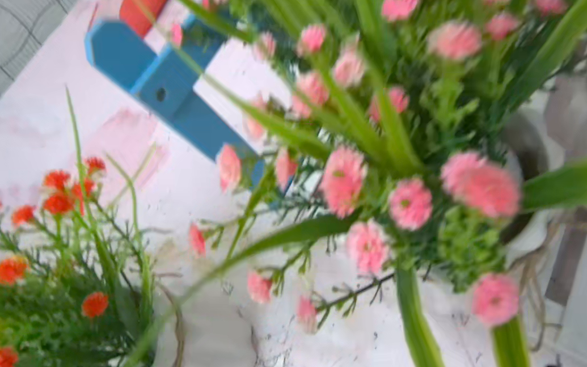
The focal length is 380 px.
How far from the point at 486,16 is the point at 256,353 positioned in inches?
9.47

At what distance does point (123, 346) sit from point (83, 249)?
0.047 meters

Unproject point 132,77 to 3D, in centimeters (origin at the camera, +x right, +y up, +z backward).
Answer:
(-6.6, 4.3, -18.0)

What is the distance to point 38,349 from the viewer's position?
0.161m

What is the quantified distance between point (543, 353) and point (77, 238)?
0.765 ft

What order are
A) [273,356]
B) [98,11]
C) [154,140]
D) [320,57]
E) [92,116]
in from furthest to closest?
1. [98,11]
2. [92,116]
3. [154,140]
4. [273,356]
5. [320,57]

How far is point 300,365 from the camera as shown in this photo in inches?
9.86

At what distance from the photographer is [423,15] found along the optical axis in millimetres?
99

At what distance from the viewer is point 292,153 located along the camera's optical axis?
4.49 inches

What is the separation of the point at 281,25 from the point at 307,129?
0.048 m

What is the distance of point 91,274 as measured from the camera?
0.181 m

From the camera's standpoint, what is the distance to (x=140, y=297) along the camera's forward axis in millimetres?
203

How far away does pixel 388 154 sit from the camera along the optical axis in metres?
0.093

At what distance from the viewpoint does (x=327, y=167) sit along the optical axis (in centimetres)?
10.1

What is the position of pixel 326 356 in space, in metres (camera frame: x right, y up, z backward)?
(0.023, -0.102, -0.245)

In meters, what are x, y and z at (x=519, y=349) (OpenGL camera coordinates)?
(0.057, -0.039, -0.088)

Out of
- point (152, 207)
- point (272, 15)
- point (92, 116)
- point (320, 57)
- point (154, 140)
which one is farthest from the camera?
point (92, 116)

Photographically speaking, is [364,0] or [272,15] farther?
[272,15]

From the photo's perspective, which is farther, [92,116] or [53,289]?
[92,116]

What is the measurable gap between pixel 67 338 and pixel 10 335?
0.024m

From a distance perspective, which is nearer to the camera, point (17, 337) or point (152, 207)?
point (17, 337)

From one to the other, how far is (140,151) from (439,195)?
0.366m

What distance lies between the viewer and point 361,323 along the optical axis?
0.798 feet
